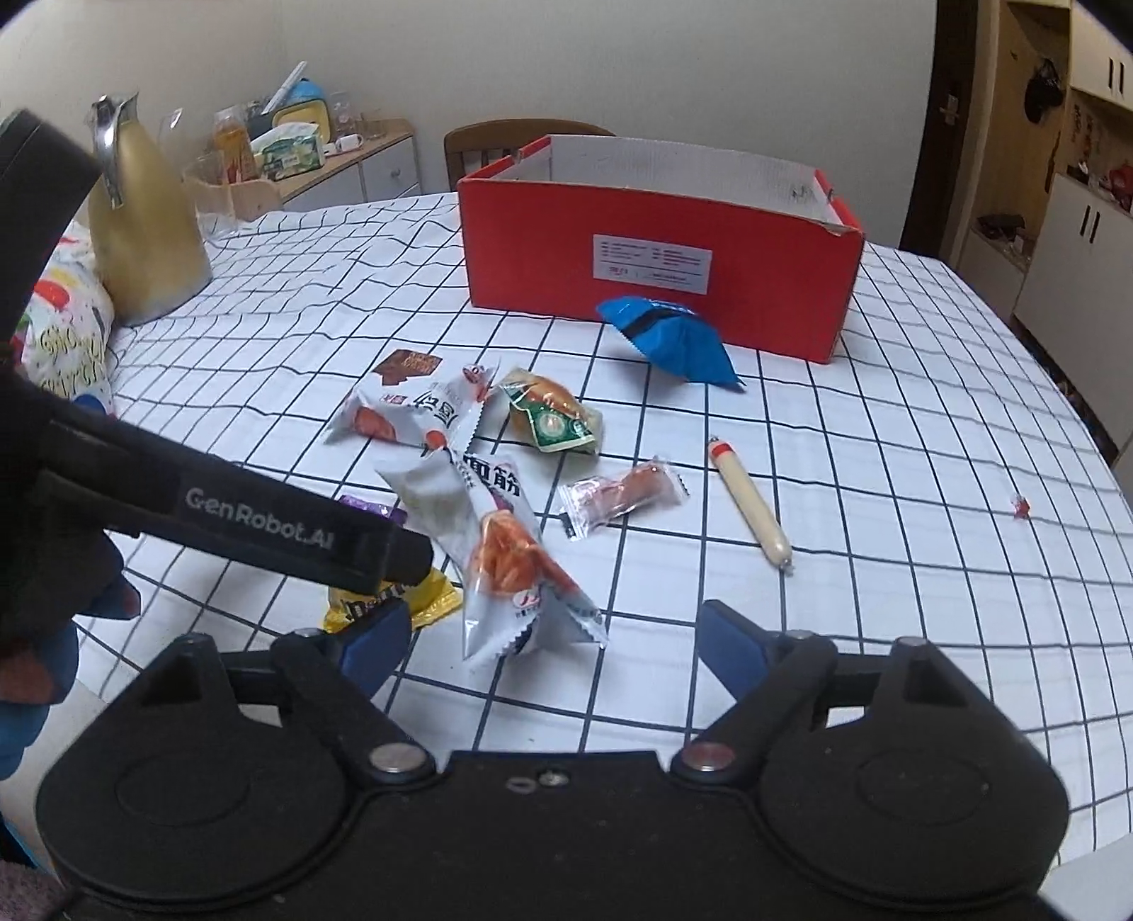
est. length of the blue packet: 88 mm
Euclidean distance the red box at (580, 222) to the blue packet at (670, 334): 104 mm
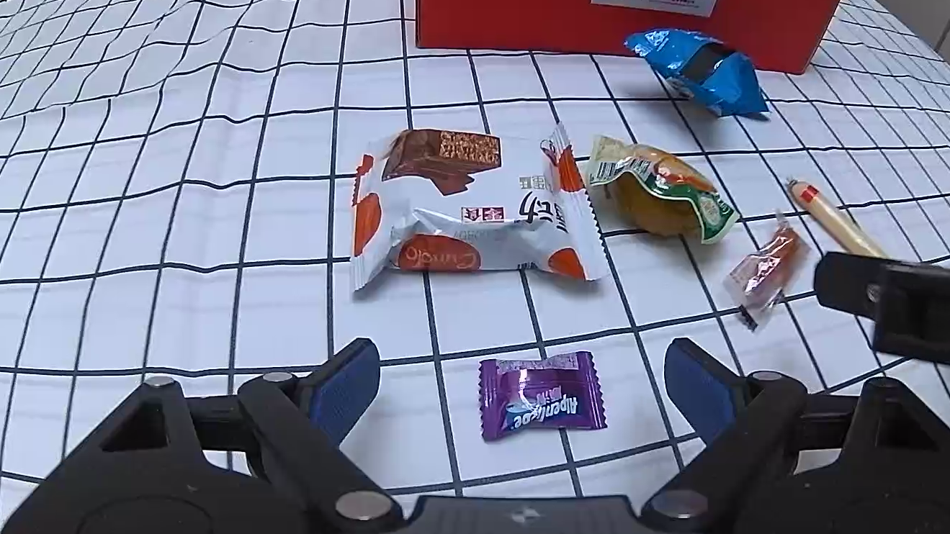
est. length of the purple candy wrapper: 40 mm
